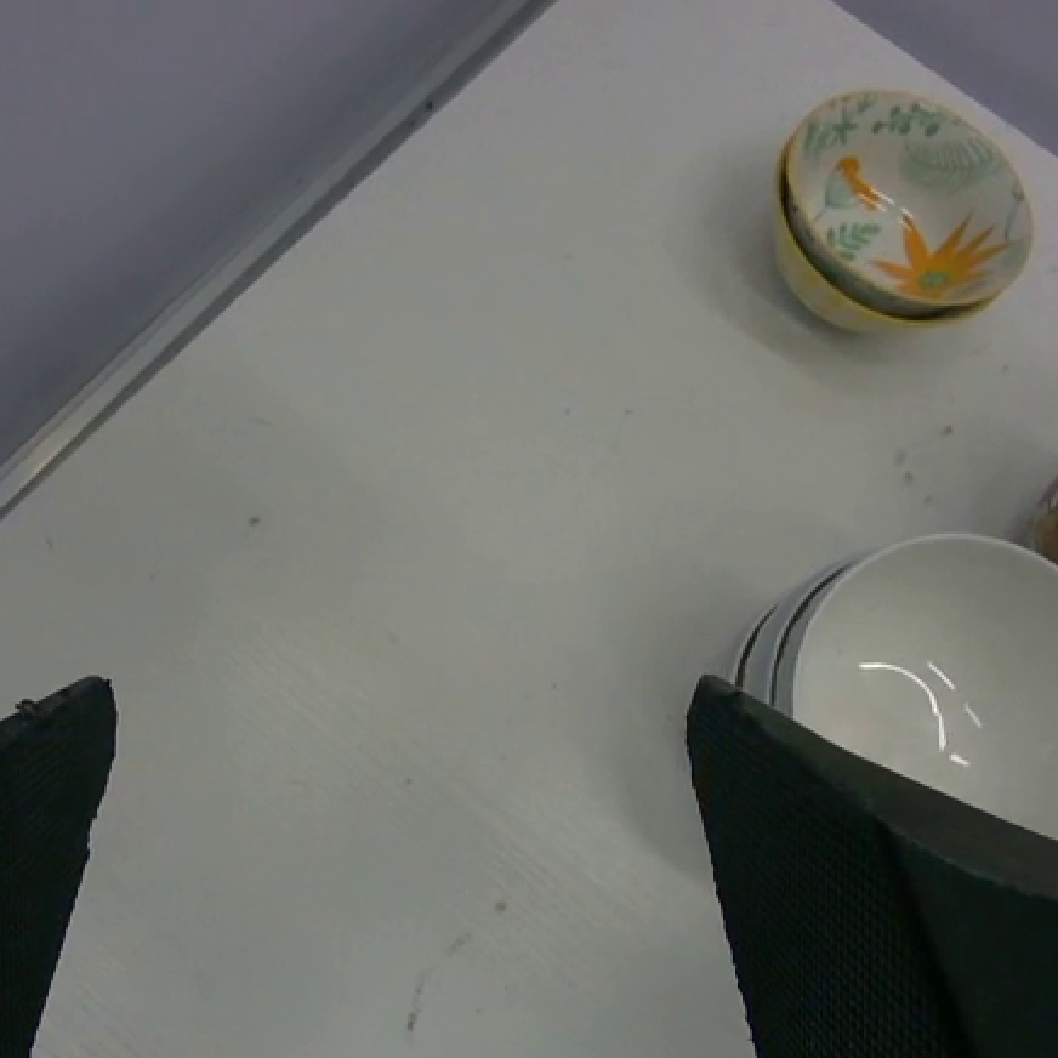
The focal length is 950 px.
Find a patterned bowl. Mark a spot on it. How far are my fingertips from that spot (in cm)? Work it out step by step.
Where the fingertips would meet: pixel (389, 746), depth ≈ 14.8 cm
Patterned bowl: pixel (908, 207), depth ≈ 48.6 cm
Forward = object depth − fingertip depth = 48.6 − 14.8 = 33.8 cm
Right of the fingertips ≈ 25.0 cm
Down from the fingertips ≈ -22.3 cm
Total distance = √(forward² + right² + down²) = √(33.8² + 25.0² + (-22.3)²) = 47.6 cm
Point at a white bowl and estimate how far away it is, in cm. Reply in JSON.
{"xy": [957, 661], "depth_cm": 37.3}
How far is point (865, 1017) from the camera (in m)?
0.087
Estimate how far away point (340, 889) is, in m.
0.371
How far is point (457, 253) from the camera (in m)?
0.468
